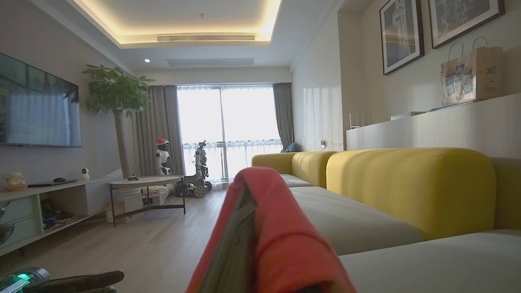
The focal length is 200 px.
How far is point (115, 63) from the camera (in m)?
3.294
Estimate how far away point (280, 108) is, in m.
4.232
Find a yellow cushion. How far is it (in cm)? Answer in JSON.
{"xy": [429, 185], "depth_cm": 80.6}
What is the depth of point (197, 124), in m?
4.062
